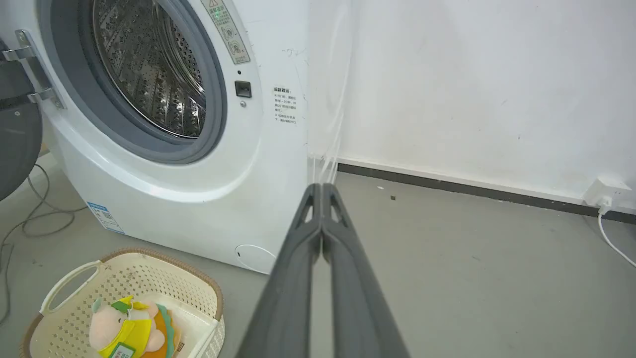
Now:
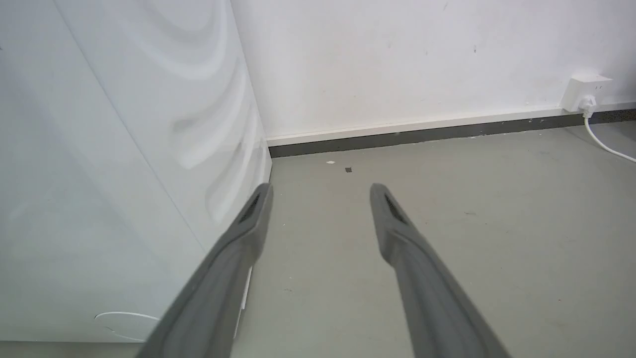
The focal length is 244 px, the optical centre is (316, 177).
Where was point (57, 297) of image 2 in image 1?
[231, 228]
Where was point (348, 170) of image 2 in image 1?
[392, 197]
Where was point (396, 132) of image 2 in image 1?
[438, 180]
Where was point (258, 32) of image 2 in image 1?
[359, 86]
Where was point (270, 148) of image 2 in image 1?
[339, 164]
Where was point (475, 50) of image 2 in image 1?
[518, 138]
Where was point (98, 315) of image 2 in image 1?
[242, 243]
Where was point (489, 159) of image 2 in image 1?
[507, 222]
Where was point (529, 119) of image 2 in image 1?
[553, 200]
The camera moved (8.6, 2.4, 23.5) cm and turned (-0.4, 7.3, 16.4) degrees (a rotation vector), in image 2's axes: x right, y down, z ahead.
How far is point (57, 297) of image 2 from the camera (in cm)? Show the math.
Match in image 1: (231, 228)
Lens distortion: too large to triangulate
Estimated depth ≈ 25.9 cm
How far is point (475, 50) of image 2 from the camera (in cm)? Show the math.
Match in image 1: (518, 138)
Lens distortion: small
Without the rotation = (518, 138) rotated by (0.4, -7.3, -16.4) degrees = (454, 93)
Disparity in y = 93 - 50 = 43 px
Pixels from centre = 93 - 177 = -84 px
Depth = (focal length · move down - pixels from centre · move ahead) / disparity = (244 · 2.4 - (-84) · 23.5) / 43 = (585.6 - (-1974)) / 43 = 2559.6 / 43 = 59.5 cm
